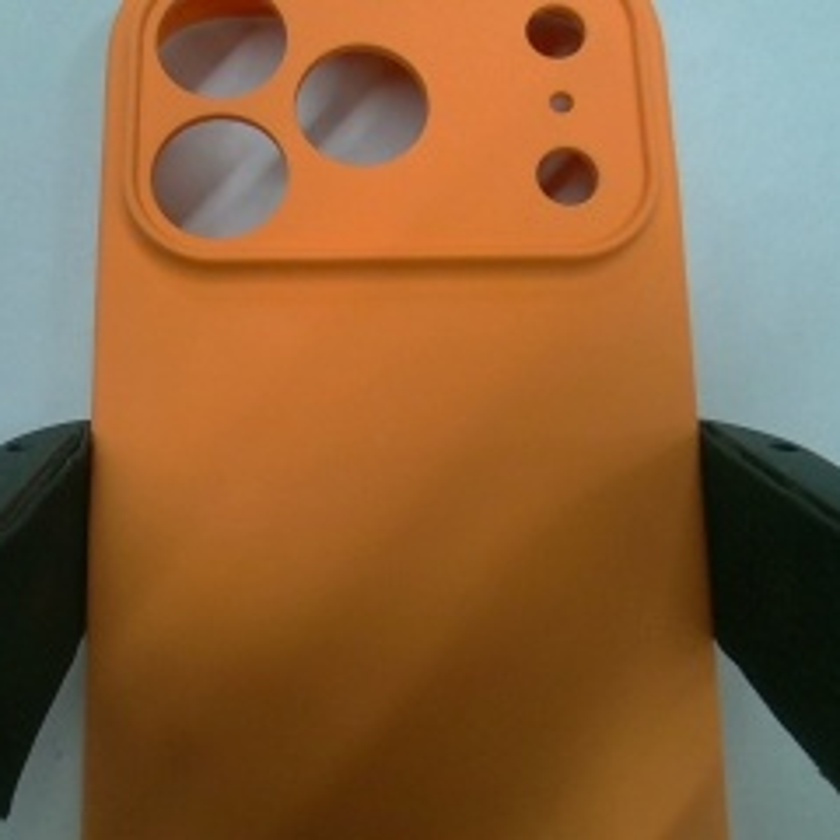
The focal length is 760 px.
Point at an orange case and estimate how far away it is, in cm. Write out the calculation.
Position in the image: (400, 638)
Edges: (96, 420), (694, 420)
Size in pixels = 694 - 96 = 598 px
Physical size ≈ 6.7 cm
Depth = focal length × physical size / size in pixels = 760 × 6.7 / 598 = 8.5 cm
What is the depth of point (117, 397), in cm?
8.5
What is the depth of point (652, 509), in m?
0.08
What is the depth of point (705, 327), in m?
0.11
